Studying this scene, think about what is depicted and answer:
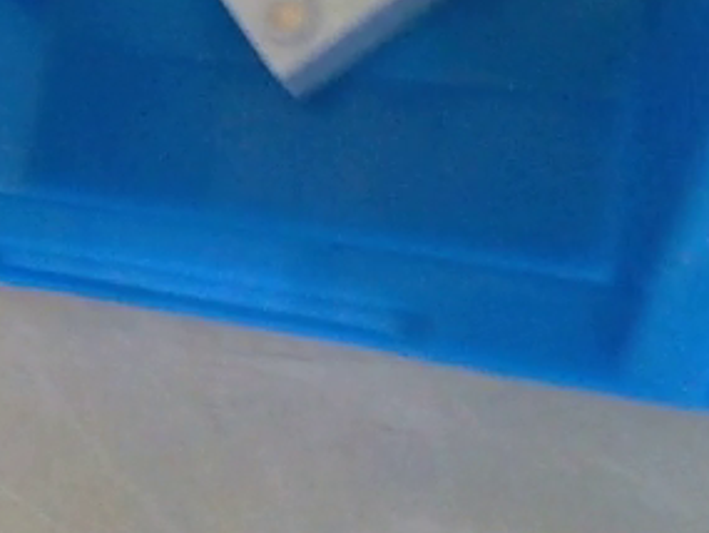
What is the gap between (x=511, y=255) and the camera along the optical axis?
0.198m

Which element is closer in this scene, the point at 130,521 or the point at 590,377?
the point at 590,377

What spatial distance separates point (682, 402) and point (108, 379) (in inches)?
4.78

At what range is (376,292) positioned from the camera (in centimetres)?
15.0

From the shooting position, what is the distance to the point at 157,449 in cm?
21.0

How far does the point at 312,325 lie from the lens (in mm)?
163

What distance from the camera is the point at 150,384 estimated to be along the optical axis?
211mm

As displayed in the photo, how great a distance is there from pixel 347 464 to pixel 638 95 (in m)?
0.091

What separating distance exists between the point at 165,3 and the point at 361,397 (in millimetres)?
96

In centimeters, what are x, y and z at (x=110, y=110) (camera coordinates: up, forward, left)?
(3.5, 21.4, 5.4)

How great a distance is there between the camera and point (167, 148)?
21.2 cm

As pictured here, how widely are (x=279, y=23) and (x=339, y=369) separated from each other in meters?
0.071

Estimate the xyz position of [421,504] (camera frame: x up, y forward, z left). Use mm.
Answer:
(-48, 201, -13)

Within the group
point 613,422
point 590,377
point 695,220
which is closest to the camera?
point 695,220

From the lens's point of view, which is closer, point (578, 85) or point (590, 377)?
point (590, 377)

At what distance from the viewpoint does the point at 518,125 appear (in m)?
0.201

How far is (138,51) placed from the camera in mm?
214

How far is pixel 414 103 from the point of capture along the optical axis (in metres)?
0.204

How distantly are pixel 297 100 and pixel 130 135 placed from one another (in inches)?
1.49

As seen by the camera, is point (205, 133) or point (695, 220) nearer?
point (695, 220)

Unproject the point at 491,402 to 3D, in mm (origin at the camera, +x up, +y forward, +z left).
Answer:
(-27, 200, -26)

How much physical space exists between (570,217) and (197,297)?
0.077 m

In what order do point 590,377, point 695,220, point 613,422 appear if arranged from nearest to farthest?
point 695,220 < point 590,377 < point 613,422
